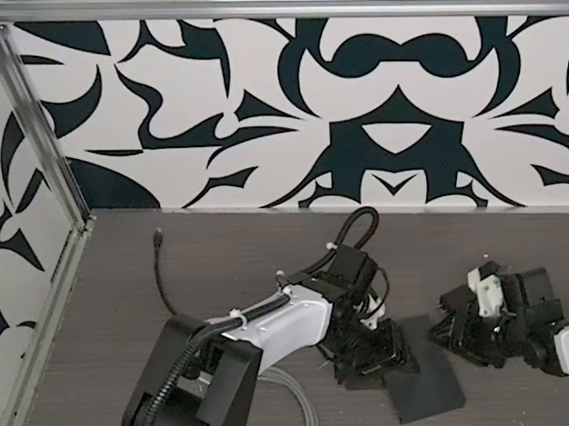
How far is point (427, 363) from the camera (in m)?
1.006
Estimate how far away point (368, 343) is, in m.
0.892
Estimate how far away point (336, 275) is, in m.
0.852
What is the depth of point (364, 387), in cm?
95.0
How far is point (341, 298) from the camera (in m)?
0.772
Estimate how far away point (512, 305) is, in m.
0.867
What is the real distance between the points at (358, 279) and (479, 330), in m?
0.192
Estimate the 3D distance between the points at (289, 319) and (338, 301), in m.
0.092
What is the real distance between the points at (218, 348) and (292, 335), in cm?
10.7
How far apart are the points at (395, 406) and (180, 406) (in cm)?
45.2
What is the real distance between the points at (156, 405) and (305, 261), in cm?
40.1
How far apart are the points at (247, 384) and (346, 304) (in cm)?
22.6
